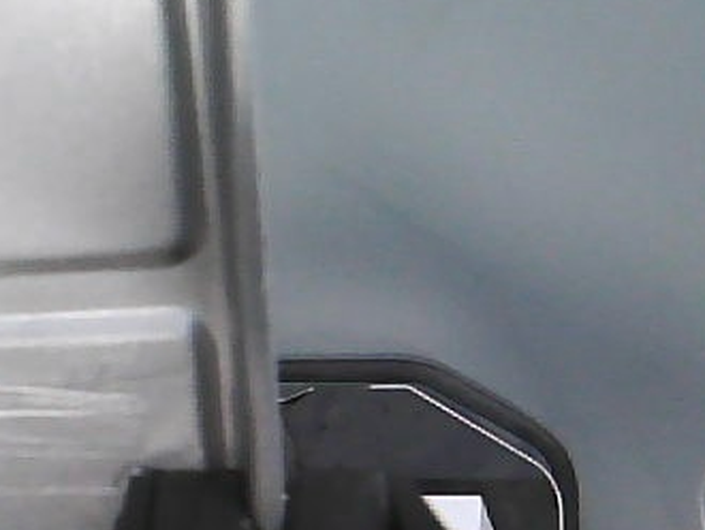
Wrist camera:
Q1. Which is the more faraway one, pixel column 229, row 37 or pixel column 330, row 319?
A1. Pixel column 330, row 319

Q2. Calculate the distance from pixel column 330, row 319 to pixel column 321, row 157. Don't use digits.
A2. One hundred fifty-four millimetres

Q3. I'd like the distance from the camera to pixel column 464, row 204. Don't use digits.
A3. Nine hundred seventy-three millimetres

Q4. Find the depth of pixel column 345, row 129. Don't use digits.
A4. Nine hundred eighty-seven millimetres

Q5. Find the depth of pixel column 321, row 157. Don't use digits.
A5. Nine hundred ninety-three millimetres

